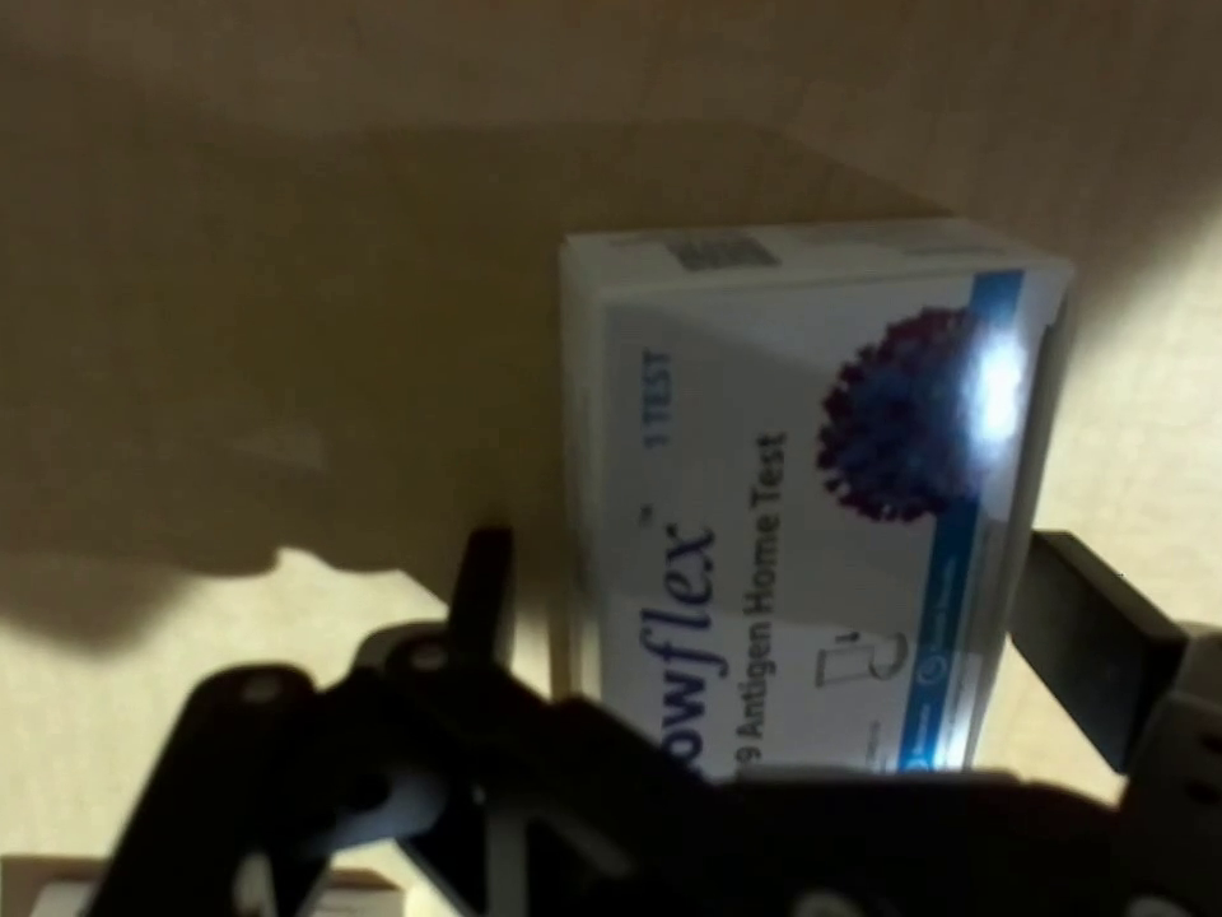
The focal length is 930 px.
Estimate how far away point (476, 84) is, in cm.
12.4
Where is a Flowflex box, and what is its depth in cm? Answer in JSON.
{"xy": [810, 364], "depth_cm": 12.8}
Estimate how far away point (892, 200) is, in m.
0.141
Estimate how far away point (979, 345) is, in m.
0.132
